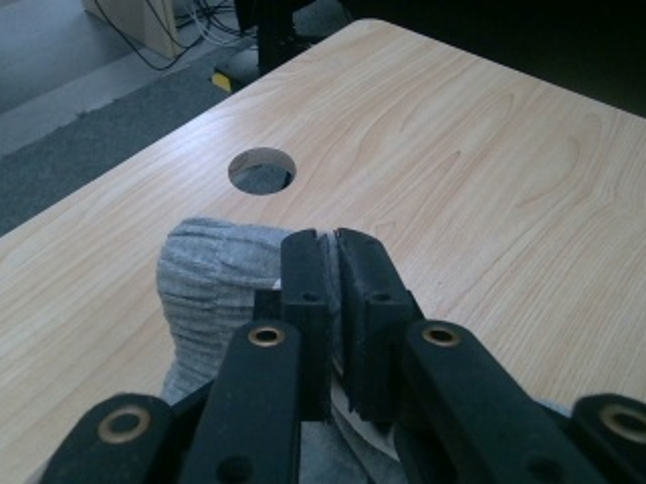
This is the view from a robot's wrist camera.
**Question:** Depth check: which is nearer the camera, the spot at x=443, y=148 or the spot at x=562, y=317?
**Answer:** That's the spot at x=562, y=317.

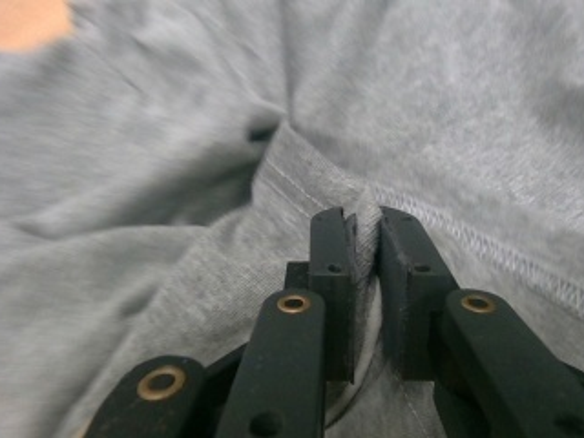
**Question:** Depth check: which is nearer the camera, the spot at x=141, y=83 or the spot at x=415, y=110?
**Answer:** That's the spot at x=415, y=110.

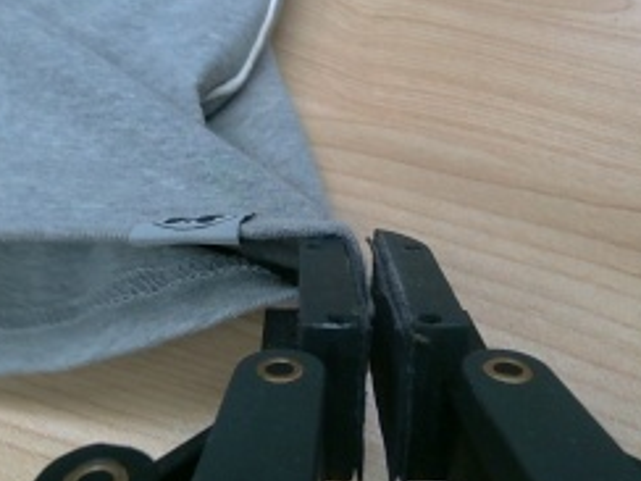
**Question:** Depth check: which is nearer the camera, the spot at x=461, y=40 or the spot at x=69, y=421?
**Answer:** That's the spot at x=69, y=421.

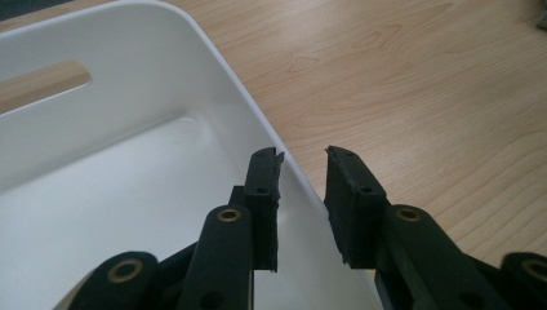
**Question:** Depth check: which is nearer the camera, the spot at x=48, y=16 or the spot at x=226, y=129?
**Answer:** That's the spot at x=226, y=129.

